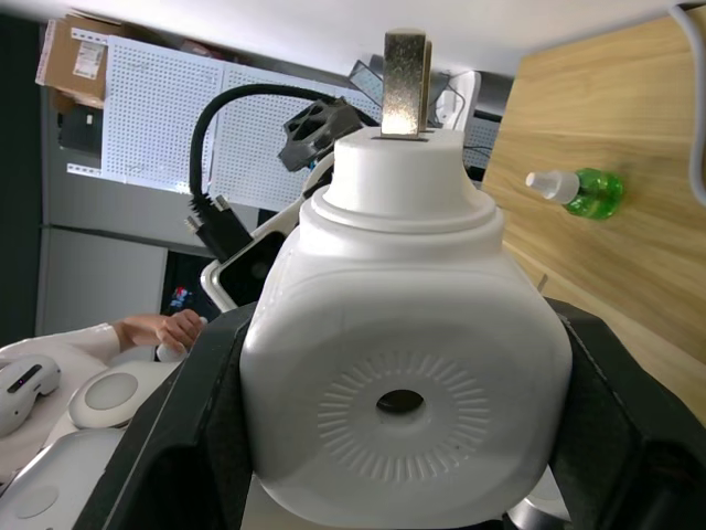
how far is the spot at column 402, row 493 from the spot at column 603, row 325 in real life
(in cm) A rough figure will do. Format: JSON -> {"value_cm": 5}
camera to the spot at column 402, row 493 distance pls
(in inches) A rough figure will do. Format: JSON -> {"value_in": 3}
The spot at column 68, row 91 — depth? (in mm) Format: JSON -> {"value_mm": 1349}
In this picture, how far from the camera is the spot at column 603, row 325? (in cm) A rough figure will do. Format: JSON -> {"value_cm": 8}
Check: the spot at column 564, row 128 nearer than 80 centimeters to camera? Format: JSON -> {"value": true}
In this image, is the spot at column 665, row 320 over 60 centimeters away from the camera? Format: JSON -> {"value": false}
